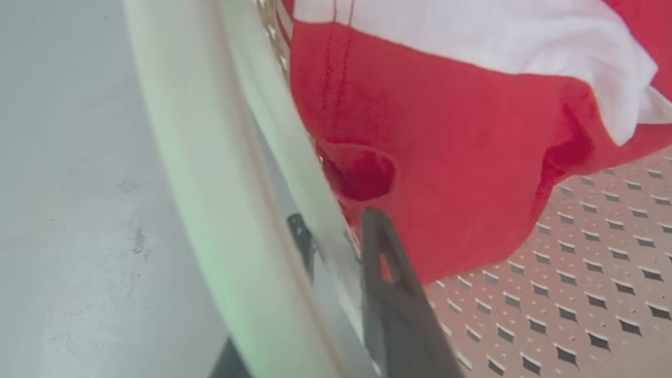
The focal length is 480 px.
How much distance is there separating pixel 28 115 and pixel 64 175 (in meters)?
0.046

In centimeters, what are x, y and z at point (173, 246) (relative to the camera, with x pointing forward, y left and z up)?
(36.5, 12.3, -4.4)

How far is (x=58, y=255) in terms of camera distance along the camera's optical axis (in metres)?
0.349

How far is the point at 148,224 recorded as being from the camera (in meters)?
0.357

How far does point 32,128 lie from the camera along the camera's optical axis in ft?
1.060

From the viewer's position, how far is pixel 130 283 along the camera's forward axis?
1.206 feet

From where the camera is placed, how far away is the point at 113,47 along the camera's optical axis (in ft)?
1.050

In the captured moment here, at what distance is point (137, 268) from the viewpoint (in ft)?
1.200

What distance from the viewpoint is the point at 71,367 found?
14.78 inches

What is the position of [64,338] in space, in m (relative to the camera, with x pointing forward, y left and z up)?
(0.367, 0.209, -0.116)

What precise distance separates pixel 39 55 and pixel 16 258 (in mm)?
146

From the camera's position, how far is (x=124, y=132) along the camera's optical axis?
335 mm

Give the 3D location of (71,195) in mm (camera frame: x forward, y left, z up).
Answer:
(340, 187, -4)

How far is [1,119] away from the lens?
318 mm
